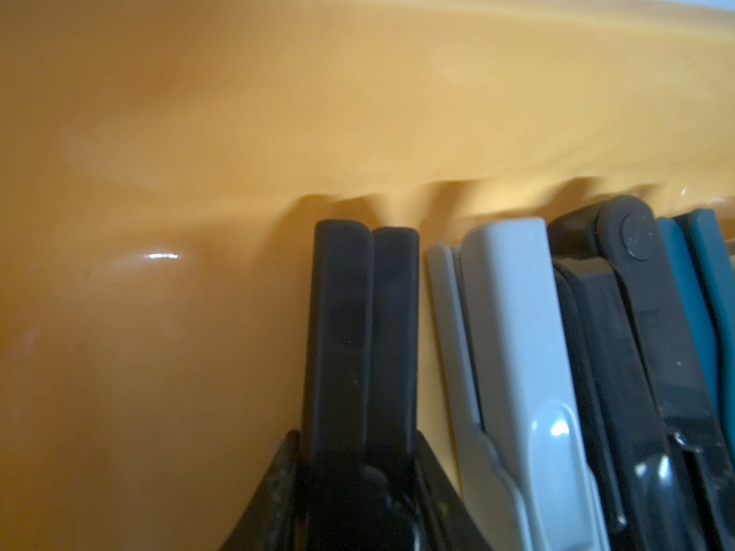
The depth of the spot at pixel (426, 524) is 71 millimeters.
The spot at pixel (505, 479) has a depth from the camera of 85 millimeters.
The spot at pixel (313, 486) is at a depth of 69 millimeters.
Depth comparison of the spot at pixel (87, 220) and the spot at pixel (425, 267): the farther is the spot at pixel (425, 267).
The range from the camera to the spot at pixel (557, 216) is 130 millimeters.
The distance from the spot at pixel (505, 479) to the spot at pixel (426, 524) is 27 millimeters.
